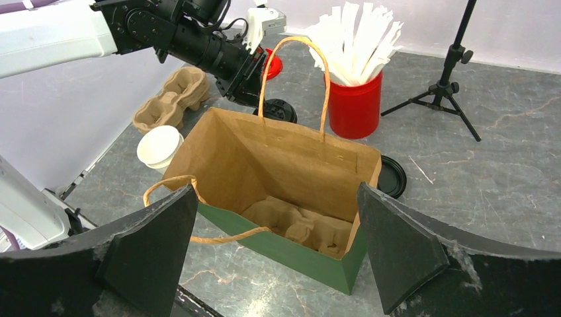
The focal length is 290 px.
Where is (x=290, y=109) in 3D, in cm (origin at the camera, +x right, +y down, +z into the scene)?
(2.0, -9.2, 52.9)

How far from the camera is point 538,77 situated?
582 mm

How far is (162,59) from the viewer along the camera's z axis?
38.8 centimetres

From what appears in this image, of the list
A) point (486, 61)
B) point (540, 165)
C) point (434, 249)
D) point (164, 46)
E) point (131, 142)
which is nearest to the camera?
point (434, 249)

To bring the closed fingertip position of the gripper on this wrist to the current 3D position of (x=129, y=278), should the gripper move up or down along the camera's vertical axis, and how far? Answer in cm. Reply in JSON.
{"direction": "down", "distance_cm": 1.8}

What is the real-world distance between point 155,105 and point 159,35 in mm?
398

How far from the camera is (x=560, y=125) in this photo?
519mm

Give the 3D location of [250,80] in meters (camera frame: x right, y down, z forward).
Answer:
(-0.047, -0.130, 0.467)

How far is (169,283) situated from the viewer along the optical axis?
0.370ft

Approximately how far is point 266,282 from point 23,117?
26.20 inches

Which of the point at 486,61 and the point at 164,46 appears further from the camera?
the point at 486,61

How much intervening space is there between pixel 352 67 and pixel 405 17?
0.318 meters

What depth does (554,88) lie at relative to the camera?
22.08 inches

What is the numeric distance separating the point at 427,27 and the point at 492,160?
13.49 inches

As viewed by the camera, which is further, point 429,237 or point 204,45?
point 204,45

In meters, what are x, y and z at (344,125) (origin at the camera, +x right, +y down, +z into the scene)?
(0.131, -0.068, 0.574)

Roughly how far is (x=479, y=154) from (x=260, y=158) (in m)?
0.411

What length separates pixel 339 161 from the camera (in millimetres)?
319

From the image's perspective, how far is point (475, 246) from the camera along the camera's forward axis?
7.1 centimetres

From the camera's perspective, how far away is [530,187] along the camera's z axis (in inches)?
18.68

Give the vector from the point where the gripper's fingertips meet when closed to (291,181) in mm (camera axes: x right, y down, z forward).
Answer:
(20, 17, 287)

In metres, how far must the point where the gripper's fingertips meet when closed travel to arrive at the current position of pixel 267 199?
0.414

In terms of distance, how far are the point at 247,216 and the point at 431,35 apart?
592 millimetres

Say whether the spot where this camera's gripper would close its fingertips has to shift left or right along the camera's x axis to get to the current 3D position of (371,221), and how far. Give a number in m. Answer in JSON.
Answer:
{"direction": "right", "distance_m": 0.043}

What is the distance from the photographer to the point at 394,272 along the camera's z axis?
0.339ft

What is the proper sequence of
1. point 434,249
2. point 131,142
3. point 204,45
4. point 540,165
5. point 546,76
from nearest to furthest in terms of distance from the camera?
point 434,249 → point 204,45 → point 540,165 → point 546,76 → point 131,142

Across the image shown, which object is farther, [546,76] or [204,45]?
[546,76]
